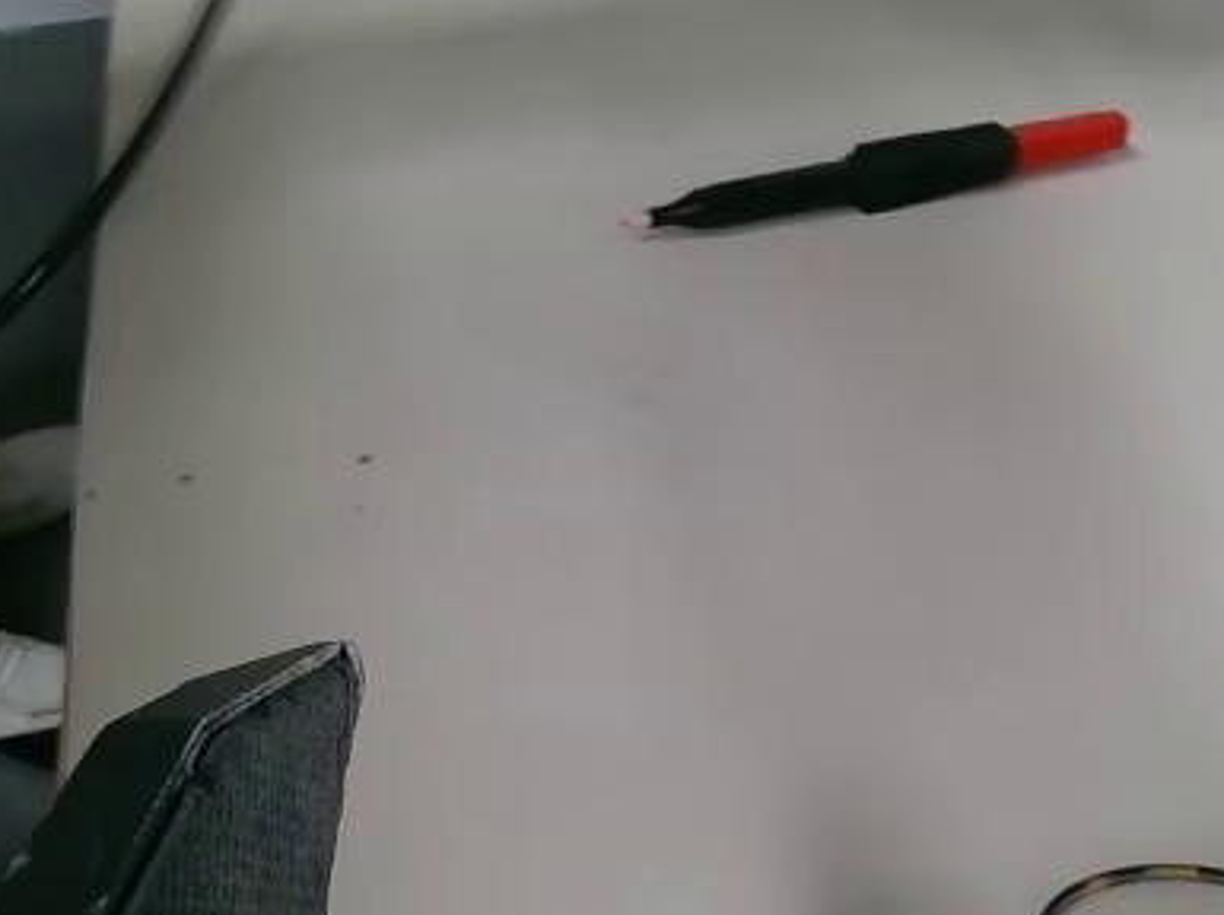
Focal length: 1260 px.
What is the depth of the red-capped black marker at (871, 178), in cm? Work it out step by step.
True size ≈ 12.3 cm
Endpoints: (674, 228), (1124, 115)
Apparent size = √((1124 − 674)² + (228 − 115)²) = 464 px
Distance from the camera = focal length × true size ÷ apparent size = 1260 × 12.3 ÷ 464 = 33.4 cm
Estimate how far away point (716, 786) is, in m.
0.216
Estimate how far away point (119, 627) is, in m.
0.238
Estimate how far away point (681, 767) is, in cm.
21.9
